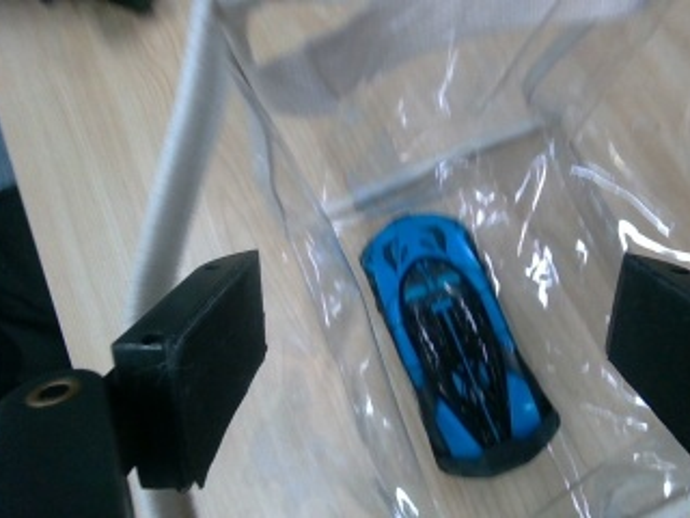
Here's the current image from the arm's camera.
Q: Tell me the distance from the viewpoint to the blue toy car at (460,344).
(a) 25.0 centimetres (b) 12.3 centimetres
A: (a) 25.0 centimetres
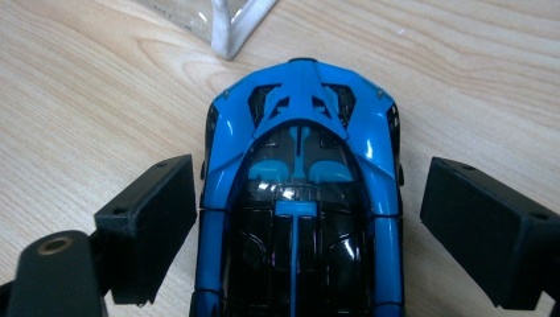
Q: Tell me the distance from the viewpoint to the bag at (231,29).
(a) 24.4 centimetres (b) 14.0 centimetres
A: (b) 14.0 centimetres
